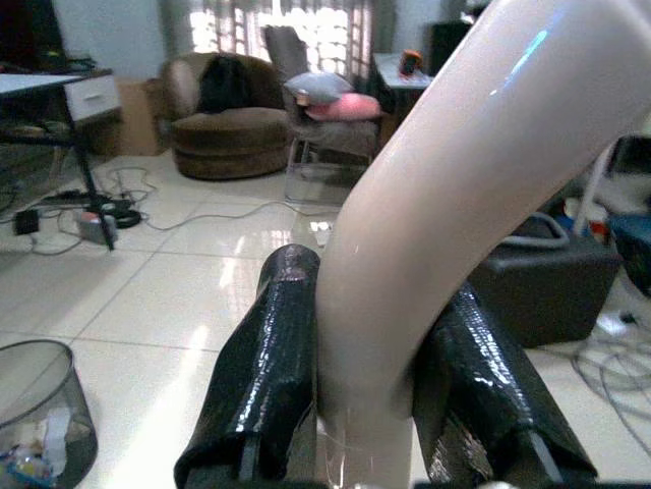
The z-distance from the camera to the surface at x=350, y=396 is 3 inches.
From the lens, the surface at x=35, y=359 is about 34 inches away.
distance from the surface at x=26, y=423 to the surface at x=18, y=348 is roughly 8 inches
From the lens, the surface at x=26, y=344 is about 33 inches away.
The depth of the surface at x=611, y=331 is 48 inches.
